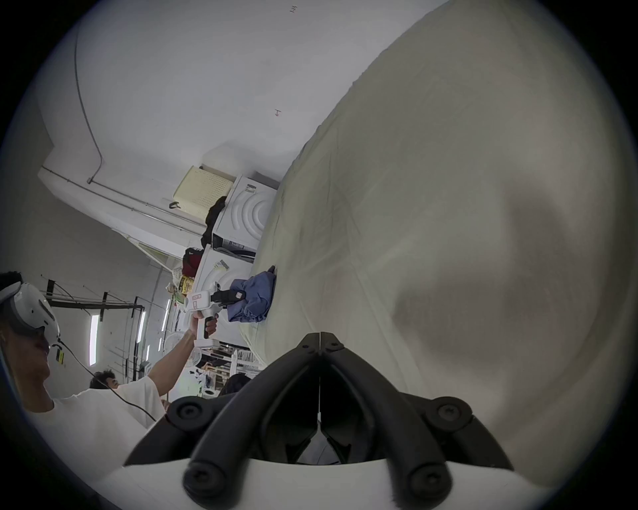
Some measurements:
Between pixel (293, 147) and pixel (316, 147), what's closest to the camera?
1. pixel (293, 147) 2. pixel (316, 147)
2. pixel (316, 147)
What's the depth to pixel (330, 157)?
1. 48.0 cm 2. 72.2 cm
1. 48.0 cm
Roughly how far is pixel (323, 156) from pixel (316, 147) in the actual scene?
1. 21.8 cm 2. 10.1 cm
1. 21.8 cm
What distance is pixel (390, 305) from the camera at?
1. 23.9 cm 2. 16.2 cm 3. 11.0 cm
2. 16.2 cm
